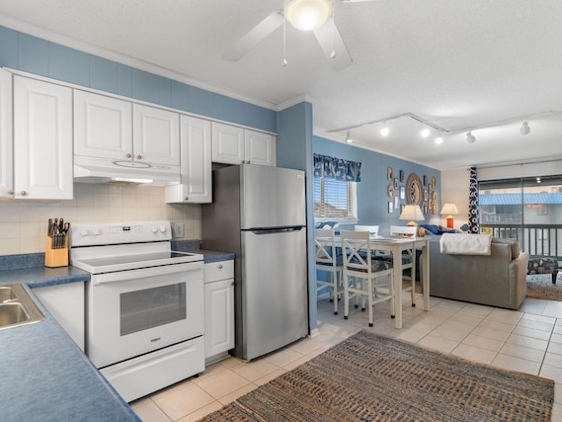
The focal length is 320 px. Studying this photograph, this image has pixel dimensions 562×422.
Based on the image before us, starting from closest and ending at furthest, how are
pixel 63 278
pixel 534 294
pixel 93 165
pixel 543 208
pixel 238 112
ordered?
pixel 63 278, pixel 93 165, pixel 238 112, pixel 534 294, pixel 543 208

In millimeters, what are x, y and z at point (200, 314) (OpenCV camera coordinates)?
(-590, 766, 2362)

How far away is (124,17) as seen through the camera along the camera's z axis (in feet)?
6.26

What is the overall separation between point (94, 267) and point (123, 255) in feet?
1.73

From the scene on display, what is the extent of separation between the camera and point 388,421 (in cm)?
184

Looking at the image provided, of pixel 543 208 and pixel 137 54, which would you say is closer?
pixel 137 54

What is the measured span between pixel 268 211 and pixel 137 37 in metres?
1.54

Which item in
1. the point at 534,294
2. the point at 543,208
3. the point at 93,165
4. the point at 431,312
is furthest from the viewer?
the point at 543,208

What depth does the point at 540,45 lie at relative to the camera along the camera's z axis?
222 cm

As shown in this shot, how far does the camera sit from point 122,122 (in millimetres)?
2317

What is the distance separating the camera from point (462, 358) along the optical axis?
102 inches

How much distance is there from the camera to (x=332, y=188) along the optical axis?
487 centimetres

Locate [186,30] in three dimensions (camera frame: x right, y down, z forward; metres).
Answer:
(-0.60, -1.15, 2.03)

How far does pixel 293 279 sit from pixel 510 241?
293 cm

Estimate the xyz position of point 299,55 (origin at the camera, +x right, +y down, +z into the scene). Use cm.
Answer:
(14, -114, 235)

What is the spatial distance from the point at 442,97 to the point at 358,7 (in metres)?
1.84

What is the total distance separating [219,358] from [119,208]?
1451 millimetres

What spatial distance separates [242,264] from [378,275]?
1.57 metres

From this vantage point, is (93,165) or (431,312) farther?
(431,312)

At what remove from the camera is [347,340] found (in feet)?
9.74

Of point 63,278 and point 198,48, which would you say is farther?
point 198,48

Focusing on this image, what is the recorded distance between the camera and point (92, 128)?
2188 mm

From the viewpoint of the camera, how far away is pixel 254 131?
317cm
